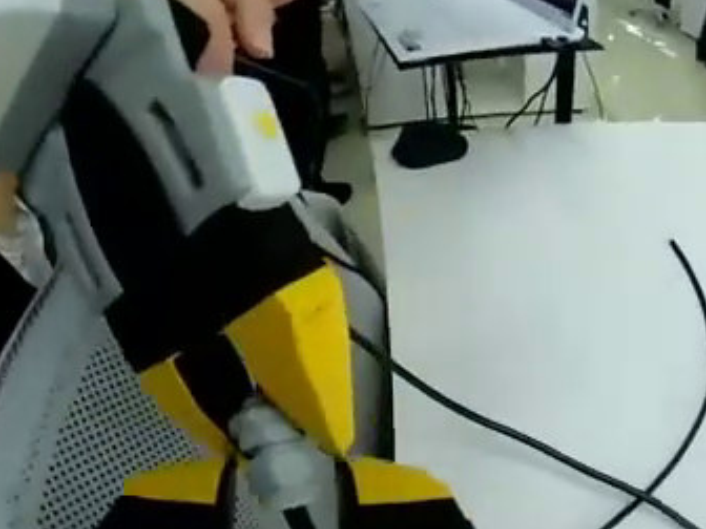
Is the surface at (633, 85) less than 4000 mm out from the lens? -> Yes
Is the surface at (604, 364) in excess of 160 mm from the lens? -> Yes
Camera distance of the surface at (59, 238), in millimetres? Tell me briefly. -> About 123 mm.
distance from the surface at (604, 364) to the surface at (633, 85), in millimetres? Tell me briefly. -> Around 2874 mm, point to point.
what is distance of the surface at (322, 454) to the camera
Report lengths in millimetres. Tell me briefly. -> Maybe 110 mm.
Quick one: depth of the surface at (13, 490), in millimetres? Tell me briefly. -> Close to 114 mm.
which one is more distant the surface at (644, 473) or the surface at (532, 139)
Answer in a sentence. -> The surface at (532, 139) is further.
